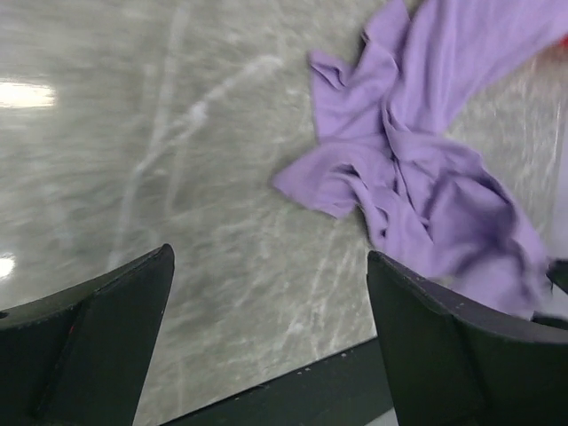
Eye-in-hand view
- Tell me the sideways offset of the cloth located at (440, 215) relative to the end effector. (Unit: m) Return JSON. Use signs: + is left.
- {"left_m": -0.186}
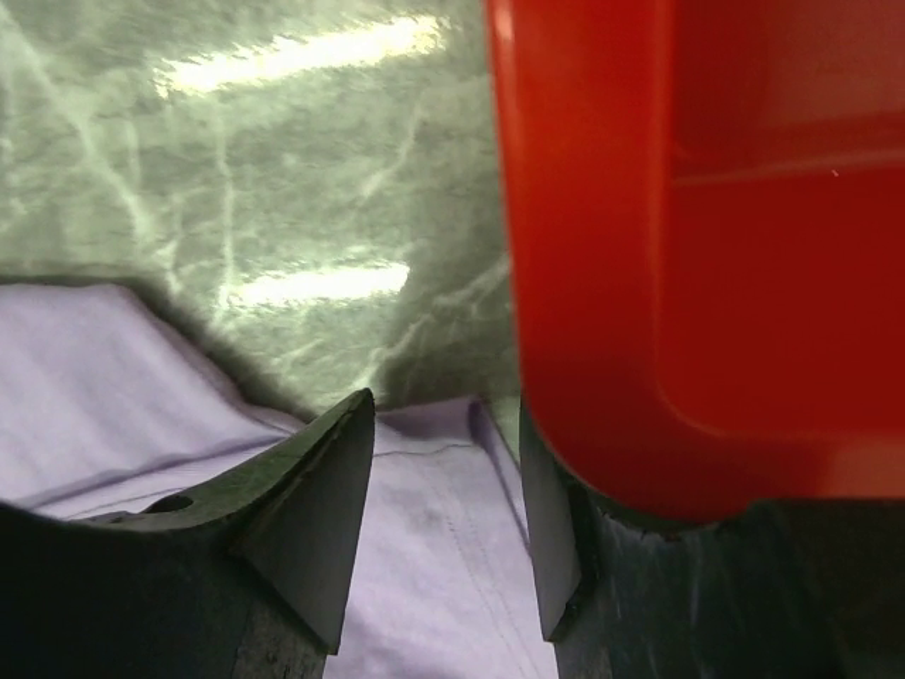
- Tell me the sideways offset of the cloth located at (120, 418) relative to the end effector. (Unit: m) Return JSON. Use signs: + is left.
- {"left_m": 0.102}
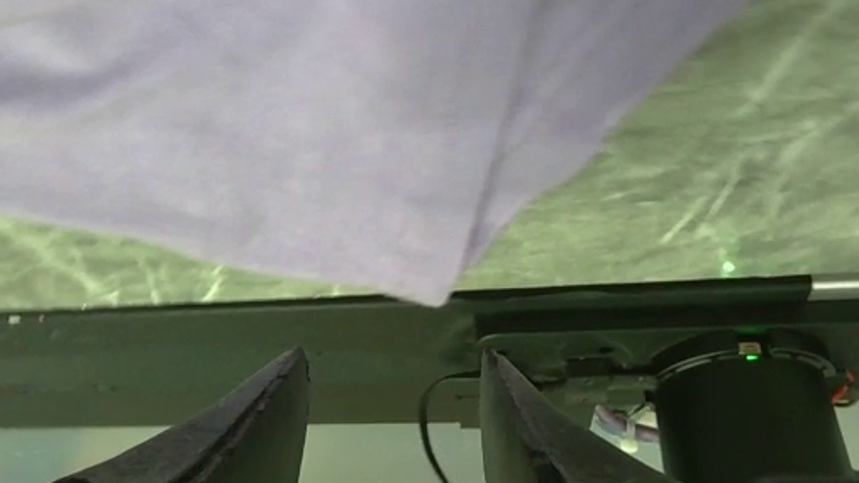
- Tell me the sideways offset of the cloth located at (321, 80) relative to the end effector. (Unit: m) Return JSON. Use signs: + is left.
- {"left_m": 0.018}
